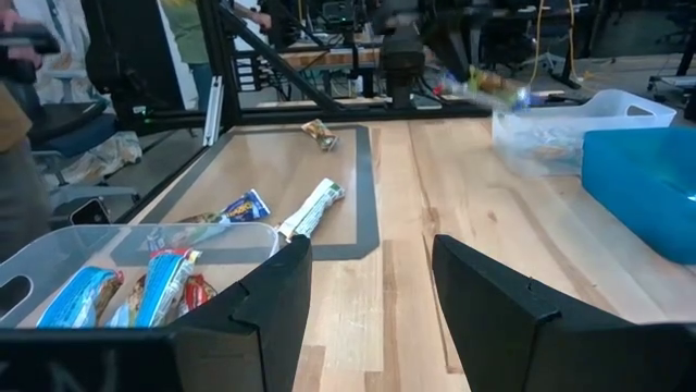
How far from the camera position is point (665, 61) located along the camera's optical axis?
15.488 ft

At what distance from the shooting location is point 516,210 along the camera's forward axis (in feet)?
1.361

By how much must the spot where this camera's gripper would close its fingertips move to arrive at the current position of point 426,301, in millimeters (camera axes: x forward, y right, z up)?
(193, 58, -72)

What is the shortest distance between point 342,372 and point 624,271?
0.270 meters

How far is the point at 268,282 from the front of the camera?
0.073 m

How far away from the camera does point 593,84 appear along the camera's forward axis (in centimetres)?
408.7

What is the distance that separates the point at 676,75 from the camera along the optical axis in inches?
146.19

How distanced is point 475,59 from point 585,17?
5.837 meters

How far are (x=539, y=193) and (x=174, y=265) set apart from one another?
0.420 metres

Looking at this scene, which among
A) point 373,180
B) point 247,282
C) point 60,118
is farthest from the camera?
point 60,118

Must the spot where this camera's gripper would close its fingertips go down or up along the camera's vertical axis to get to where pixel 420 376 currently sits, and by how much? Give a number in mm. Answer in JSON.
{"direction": "down", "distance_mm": 107}

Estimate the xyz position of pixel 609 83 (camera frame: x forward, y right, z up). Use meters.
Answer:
(4.074, 3.070, 1.299)

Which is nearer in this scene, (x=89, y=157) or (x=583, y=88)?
(x=89, y=157)

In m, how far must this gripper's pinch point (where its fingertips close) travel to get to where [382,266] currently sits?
0.243

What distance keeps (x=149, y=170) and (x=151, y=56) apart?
84.9cm

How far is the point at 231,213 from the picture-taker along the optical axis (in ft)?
1.342

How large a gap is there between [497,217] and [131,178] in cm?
285.1

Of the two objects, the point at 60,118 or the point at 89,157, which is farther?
the point at 89,157

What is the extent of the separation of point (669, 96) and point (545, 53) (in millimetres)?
1770

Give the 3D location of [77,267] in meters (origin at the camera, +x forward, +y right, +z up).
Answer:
(0.299, -0.229, -0.062)

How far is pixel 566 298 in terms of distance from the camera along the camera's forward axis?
66mm

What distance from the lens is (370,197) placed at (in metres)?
0.462

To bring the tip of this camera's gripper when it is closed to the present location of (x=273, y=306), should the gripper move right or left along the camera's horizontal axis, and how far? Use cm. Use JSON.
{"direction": "left", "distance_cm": 2.4}

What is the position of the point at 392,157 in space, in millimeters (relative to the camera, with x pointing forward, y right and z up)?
(572, 74, 61)

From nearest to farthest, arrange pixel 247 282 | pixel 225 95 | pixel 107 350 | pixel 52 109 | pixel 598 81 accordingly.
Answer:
pixel 107 350
pixel 247 282
pixel 225 95
pixel 52 109
pixel 598 81

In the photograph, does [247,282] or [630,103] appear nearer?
[247,282]

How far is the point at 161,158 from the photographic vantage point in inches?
117.66
